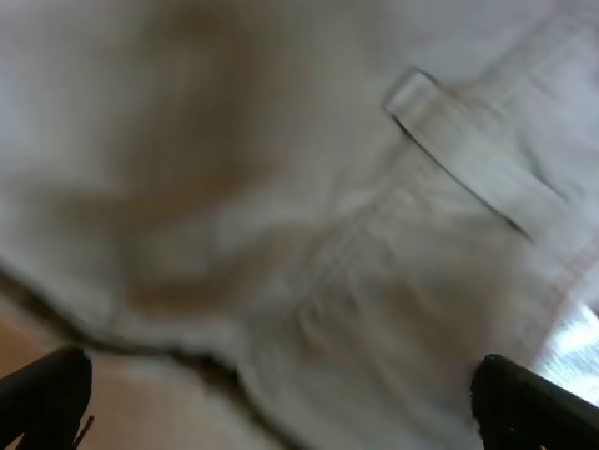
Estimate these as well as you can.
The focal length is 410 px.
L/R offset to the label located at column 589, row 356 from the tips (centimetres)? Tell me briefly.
Probably 10.8 centimeters to the right.
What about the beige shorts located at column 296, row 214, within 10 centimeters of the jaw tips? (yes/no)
yes
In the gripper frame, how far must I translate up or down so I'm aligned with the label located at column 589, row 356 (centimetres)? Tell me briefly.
Shift 3.1 centimeters down.
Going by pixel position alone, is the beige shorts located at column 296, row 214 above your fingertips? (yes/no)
Yes.
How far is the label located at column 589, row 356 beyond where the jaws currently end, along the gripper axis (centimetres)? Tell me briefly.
Approximately 3.6 centimeters.
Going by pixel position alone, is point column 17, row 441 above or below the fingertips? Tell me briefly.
Point column 17, row 441 appears below the fingertips in the photo.
